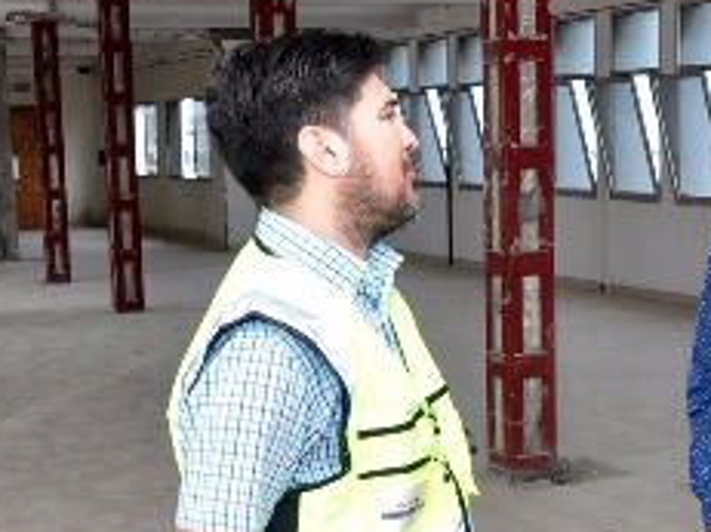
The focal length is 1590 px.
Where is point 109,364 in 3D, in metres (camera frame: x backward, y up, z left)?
(-10.82, -0.67, 1.67)

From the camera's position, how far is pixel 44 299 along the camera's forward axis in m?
15.4

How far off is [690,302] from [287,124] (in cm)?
1184

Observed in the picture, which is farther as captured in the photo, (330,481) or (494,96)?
(494,96)

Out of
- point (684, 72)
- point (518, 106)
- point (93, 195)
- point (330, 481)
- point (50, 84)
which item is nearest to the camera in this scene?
point (330, 481)

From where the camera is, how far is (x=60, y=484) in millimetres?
7025

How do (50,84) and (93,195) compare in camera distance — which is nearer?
(50,84)

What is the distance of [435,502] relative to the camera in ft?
5.56

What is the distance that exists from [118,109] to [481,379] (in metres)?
5.86

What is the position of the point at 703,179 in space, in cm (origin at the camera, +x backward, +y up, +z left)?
(-1339, 72, -293)

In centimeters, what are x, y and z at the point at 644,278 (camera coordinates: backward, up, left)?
(-1402, -11, -256)

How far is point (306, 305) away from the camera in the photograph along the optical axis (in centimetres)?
161

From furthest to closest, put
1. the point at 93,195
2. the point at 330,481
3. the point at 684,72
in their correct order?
the point at 93,195 → the point at 684,72 → the point at 330,481

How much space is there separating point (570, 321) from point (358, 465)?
11.2 metres

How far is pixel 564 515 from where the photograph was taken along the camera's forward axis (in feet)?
20.3

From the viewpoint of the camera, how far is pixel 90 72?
28.0 m

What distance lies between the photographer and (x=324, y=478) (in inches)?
62.5

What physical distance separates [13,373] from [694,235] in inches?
233

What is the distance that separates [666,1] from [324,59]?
39.9 ft

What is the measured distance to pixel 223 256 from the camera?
20614 mm

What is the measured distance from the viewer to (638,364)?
10.2m

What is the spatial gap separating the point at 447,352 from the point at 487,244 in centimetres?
389

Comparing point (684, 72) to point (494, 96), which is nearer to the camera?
point (494, 96)
